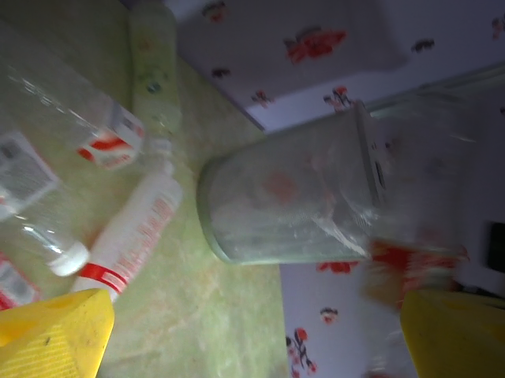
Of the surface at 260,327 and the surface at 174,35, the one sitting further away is the surface at 260,327.
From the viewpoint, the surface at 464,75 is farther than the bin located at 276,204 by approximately 10.3 inches.
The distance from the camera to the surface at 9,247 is 10.4 inches.
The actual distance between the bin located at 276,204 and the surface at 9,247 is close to 12.4 inches.
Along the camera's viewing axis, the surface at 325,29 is 22.2 inches out.
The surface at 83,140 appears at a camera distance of 11.9 inches.
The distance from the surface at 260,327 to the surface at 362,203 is 15.1 inches.
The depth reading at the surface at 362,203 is 15.1 inches.
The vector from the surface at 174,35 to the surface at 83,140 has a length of 9.2 inches.
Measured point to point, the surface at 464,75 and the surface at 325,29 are 15.7 inches apart.
